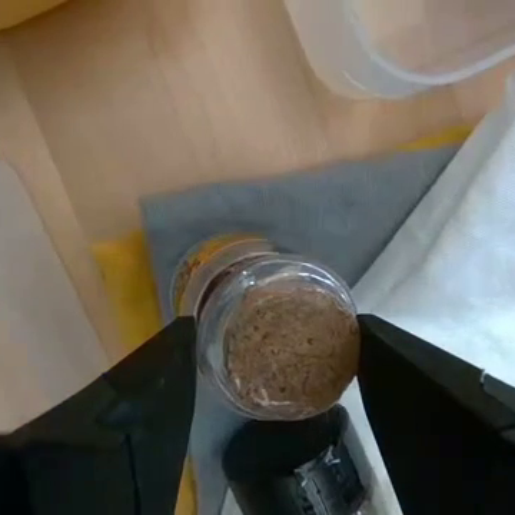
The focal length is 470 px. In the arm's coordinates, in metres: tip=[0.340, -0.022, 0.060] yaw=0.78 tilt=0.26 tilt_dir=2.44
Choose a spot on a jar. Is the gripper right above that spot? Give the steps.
Jar: at (269, 305)
Going straight down, the gripper lands at: (276, 338)
Gap right in the picture ≈ -0.002 m
Gap up in the picture ≈ 0.009 m
Picture right, in the arm's axes = (cos(yaw), sin(yaw)) = (cos(0.78), sin(0.78)) = (0.711, 0.703)
Picture up, in the arm's axes = (-sin(yaw), cos(yaw)) = (-0.703, 0.711)
Move = gap right * picture right + gap up * picture up = -0.002 * (0.711, 0.703) + 0.009 * (-0.703, 0.711) = (-0.008, 0.005) m
Goal = tip + move = (0.340, -0.022) + (-0.008, 0.005) = (0.332, -0.017) m
Length of the move = sqrt((-0.008)^2 + 0.005^2) = 0.009 m
Lined up (within 0.02 m)? 0.009 < 0.02, so yes
